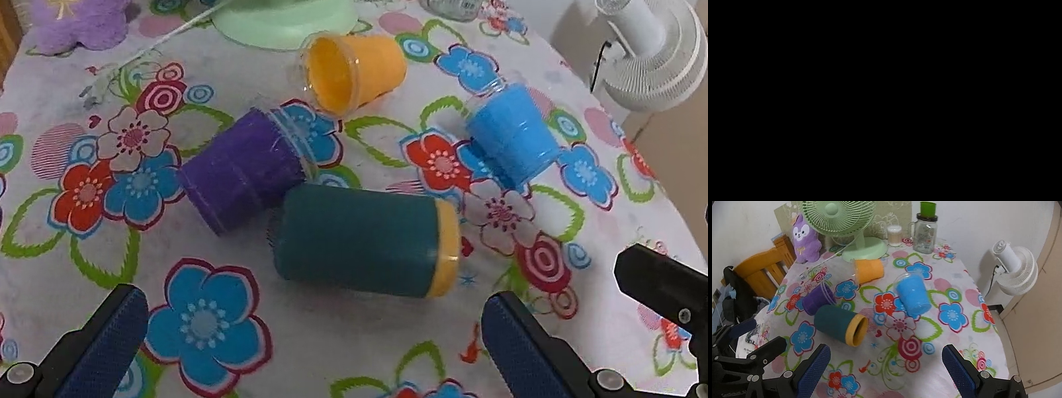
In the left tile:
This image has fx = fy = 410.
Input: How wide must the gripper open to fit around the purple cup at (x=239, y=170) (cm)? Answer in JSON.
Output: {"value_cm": 7.3}
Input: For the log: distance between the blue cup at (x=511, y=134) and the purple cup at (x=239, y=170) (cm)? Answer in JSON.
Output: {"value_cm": 21.6}
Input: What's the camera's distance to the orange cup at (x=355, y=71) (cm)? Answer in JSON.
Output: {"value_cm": 31.5}
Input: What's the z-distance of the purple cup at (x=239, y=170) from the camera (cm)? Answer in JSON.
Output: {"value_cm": 25.3}
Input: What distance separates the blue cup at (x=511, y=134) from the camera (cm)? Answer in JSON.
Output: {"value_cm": 30.3}
